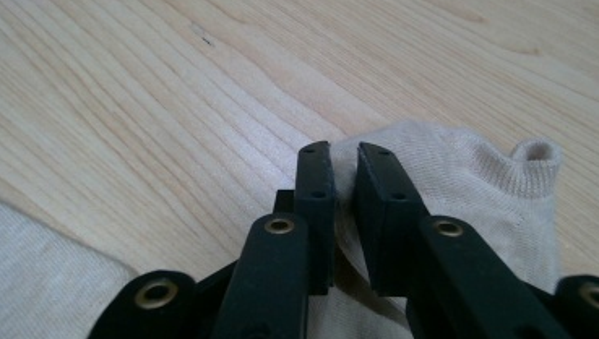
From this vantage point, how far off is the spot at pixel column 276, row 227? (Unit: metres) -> roughly 0.069 m
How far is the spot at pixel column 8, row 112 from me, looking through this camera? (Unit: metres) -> roughly 0.135 m
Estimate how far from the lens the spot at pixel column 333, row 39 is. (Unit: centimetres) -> roughly 16.7 cm
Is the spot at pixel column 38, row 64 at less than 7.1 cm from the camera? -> nope
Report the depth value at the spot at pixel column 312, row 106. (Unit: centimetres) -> roughly 14.8 cm
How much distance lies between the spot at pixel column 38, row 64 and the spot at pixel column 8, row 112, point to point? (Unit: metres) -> roughly 0.025 m
